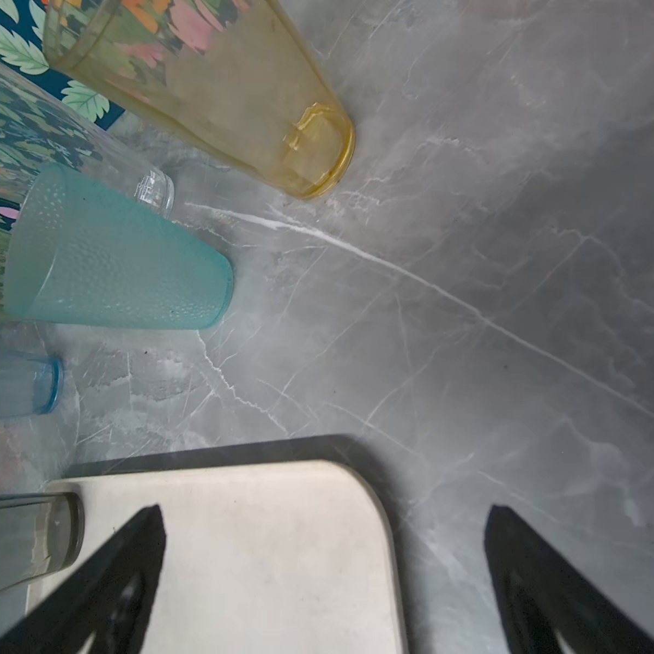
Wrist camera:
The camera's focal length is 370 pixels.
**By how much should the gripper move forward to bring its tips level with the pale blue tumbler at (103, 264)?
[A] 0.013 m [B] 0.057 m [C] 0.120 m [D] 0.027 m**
[C]

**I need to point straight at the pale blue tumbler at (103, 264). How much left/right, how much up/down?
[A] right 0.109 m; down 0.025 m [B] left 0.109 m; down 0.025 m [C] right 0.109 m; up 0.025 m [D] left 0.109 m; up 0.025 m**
[D]

